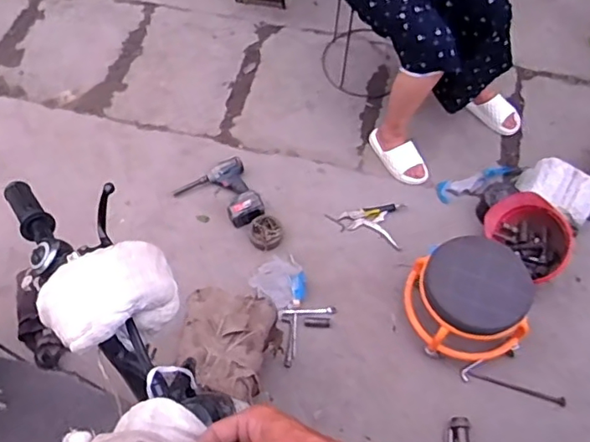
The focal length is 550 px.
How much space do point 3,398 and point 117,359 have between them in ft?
2.112

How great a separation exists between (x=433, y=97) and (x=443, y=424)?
40.15 inches

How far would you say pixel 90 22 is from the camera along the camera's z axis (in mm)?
2257

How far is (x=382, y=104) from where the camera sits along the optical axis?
2037 mm

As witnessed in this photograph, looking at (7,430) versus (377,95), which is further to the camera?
(377,95)

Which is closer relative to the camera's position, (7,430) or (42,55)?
(7,430)

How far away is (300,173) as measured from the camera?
6.288 feet

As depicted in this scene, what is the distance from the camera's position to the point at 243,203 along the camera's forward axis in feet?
5.771

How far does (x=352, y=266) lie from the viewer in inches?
66.47

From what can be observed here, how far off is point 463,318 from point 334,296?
0.391 metres

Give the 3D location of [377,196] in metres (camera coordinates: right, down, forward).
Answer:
(0.273, -0.081, 1.870)

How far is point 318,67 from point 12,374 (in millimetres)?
1544

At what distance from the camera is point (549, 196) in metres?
1.733

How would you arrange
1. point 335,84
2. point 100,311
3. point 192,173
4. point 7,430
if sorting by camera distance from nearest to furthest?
point 100,311, point 7,430, point 192,173, point 335,84

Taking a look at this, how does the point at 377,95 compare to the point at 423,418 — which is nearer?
the point at 423,418

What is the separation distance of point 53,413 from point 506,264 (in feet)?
3.743

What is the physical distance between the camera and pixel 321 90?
2106 mm

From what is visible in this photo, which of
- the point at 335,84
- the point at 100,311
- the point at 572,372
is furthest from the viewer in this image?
the point at 335,84

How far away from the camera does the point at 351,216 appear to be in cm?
180.0

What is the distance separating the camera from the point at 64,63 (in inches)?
85.59

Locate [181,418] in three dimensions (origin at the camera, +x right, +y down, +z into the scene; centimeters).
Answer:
(-10.7, 18.6, 51.1)

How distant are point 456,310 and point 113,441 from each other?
1.091 m

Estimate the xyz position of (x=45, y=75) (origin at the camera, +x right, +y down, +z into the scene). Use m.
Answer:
(-0.991, -0.578, 2.155)
